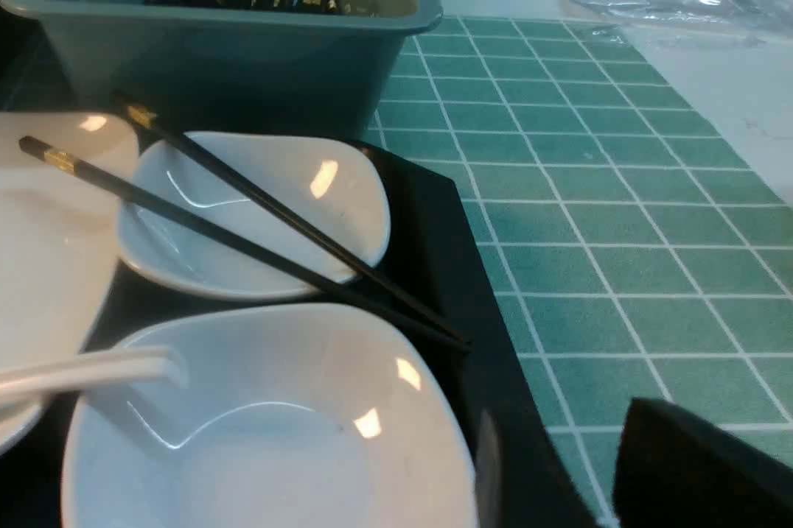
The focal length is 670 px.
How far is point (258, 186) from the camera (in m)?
0.356
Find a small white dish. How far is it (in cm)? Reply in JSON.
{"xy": [306, 440], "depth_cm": 25.1}
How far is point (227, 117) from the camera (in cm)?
39.3
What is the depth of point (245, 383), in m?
0.252
